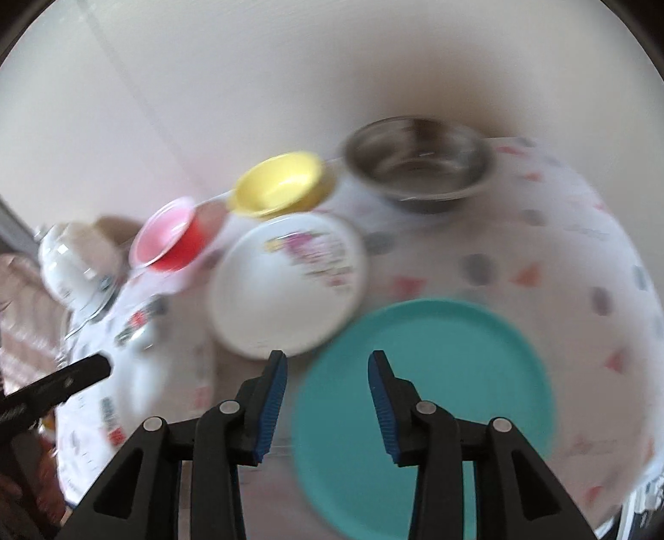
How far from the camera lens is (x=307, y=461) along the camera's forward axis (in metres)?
0.158

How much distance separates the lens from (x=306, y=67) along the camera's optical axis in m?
0.264

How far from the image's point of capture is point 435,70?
273mm

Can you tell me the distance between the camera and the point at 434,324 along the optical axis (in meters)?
0.197

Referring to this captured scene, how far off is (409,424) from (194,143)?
412 millimetres

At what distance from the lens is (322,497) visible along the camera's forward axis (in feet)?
0.457

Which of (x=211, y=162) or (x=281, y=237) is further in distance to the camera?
(x=211, y=162)

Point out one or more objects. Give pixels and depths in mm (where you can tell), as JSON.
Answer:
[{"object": "teal plate", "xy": [471, 367], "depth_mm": 171}, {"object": "patterned tablecloth", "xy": [568, 253]}, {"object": "white floral plate", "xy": [286, 283], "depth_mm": 255}, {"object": "steel bowl", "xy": [418, 164], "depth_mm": 310}]

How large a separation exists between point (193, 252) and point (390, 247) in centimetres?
25.0

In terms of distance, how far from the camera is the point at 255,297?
254 mm

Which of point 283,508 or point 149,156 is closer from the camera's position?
point 283,508

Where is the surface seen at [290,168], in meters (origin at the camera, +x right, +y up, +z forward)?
(-0.057, 0.140, 0.340)

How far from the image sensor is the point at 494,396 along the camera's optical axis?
0.153m

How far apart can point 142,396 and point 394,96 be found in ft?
1.656

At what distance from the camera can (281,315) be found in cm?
23.6

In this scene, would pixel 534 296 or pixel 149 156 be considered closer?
pixel 534 296

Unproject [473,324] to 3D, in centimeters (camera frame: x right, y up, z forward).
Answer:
(11.5, -4.3, 18.8)

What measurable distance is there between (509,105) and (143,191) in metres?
0.647
